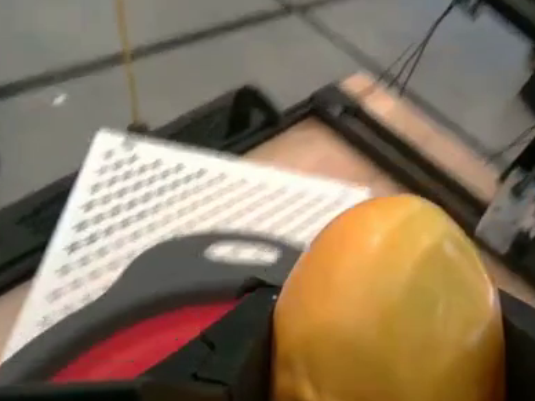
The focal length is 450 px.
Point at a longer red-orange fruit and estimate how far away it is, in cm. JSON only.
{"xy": [389, 365], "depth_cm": 6.7}
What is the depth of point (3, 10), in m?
1.799
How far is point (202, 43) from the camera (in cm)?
213.2
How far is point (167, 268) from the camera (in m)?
0.188
